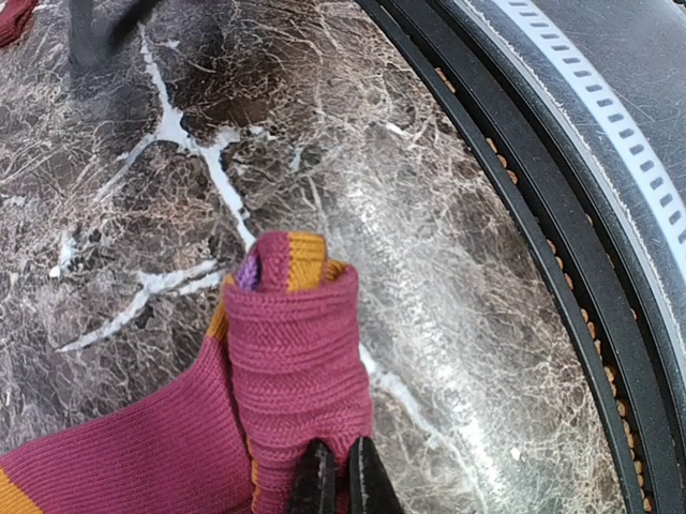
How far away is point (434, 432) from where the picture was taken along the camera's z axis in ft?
0.358

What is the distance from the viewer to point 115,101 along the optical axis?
14.1 centimetres

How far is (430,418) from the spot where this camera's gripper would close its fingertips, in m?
0.034

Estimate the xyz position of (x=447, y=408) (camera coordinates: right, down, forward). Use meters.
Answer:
(0.038, 0.050, 0.112)

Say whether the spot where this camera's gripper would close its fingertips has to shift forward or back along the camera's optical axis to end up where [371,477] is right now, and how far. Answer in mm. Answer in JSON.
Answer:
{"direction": "back", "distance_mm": 23}

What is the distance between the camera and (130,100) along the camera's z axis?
0.464ft

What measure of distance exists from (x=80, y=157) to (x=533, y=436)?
21.4 centimetres

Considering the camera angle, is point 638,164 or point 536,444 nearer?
point 536,444

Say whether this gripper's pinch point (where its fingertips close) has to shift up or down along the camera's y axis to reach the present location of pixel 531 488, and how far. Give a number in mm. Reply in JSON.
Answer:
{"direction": "down", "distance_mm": 30}

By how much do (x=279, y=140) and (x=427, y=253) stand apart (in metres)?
0.071

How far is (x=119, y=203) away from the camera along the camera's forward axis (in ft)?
0.412

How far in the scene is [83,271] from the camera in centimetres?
11.7

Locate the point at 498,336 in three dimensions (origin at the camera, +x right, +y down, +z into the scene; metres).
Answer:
(0.058, 0.028, 0.120)

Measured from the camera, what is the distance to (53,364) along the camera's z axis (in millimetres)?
105

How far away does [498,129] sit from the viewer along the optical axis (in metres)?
0.147

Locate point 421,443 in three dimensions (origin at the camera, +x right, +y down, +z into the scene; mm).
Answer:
(29, 61, 108)

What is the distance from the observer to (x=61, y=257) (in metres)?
0.118

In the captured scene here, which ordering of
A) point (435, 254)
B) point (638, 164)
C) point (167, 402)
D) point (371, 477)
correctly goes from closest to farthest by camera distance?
1. point (371, 477)
2. point (167, 402)
3. point (435, 254)
4. point (638, 164)

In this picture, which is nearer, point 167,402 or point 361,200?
point 167,402

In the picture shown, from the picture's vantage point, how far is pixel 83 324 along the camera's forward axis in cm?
11.1

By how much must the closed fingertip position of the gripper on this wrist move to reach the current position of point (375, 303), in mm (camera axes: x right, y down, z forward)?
(11, -39, 28)

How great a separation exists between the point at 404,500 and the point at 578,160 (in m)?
0.164

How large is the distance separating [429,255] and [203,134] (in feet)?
0.328

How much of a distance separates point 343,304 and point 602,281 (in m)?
0.120

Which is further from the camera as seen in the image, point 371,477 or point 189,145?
point 189,145

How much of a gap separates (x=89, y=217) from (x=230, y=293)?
9.0 centimetres

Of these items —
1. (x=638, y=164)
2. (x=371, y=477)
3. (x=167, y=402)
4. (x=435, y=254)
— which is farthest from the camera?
(x=638, y=164)
